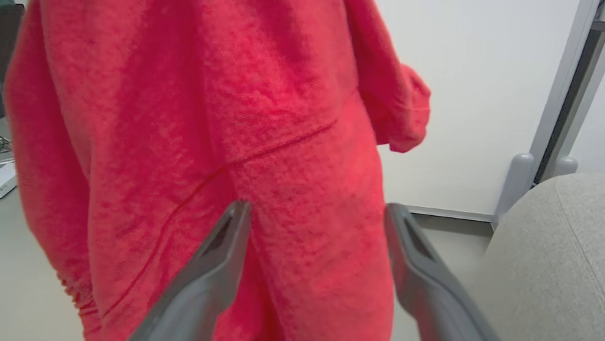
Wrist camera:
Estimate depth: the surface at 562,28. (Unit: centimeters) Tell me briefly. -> Estimated at 53.0 centimeters.
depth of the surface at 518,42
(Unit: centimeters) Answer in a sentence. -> It's 55.9 centimeters away.
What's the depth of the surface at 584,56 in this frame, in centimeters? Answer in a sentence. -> The surface at 584,56 sits about 54.3 centimeters away.
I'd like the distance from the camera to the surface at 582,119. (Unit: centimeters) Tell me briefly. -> About 58.7 centimeters from the camera.
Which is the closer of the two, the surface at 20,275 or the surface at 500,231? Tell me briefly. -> The surface at 500,231.
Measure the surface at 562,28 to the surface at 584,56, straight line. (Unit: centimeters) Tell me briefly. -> Straight line: 6.6 centimeters.
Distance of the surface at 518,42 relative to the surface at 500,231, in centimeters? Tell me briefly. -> Around 33.3 centimeters, point to point.
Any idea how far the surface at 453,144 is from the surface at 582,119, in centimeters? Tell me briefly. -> 23.1 centimeters or so.
